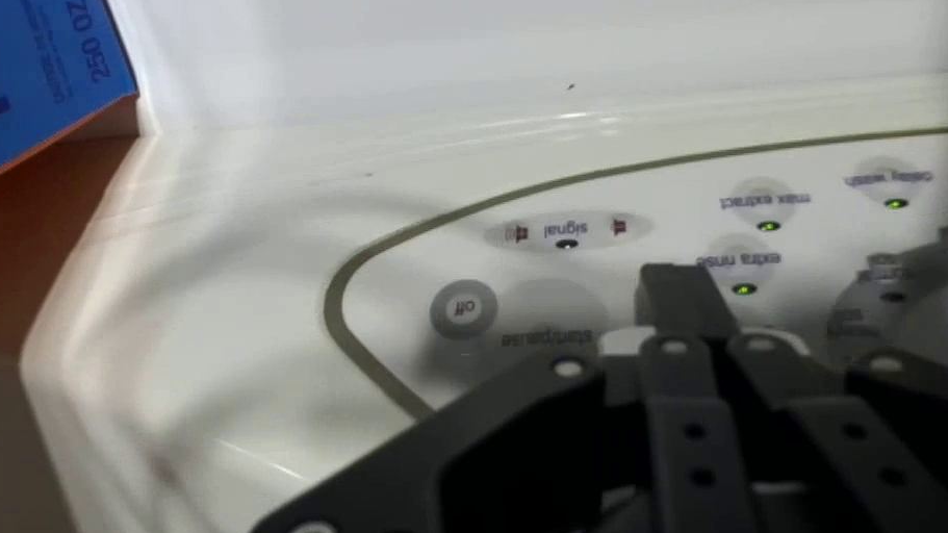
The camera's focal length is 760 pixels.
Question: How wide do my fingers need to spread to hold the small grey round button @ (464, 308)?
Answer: 1.9 centimetres.

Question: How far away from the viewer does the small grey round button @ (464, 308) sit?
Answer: 20.7 centimetres.

